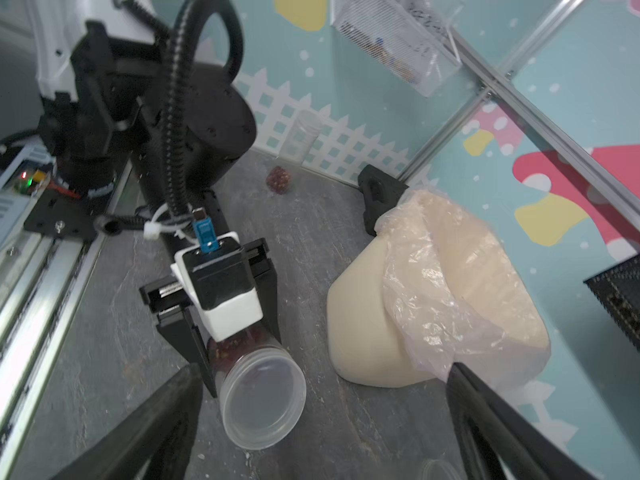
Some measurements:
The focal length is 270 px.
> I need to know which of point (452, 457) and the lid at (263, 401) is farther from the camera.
point (452, 457)
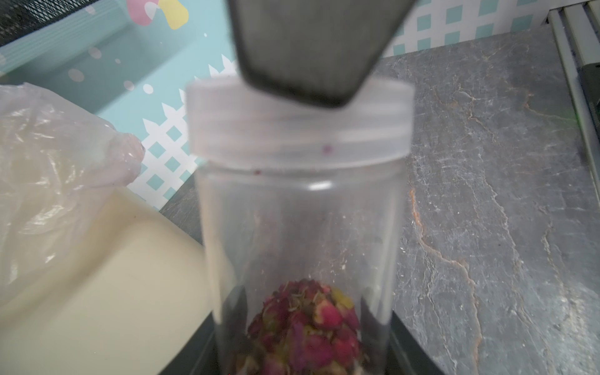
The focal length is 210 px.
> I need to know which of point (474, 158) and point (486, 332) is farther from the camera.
point (474, 158)
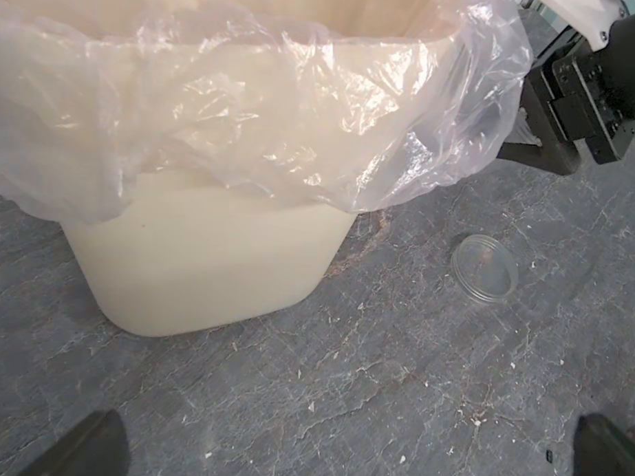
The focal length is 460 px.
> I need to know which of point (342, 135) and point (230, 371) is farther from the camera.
point (230, 371)
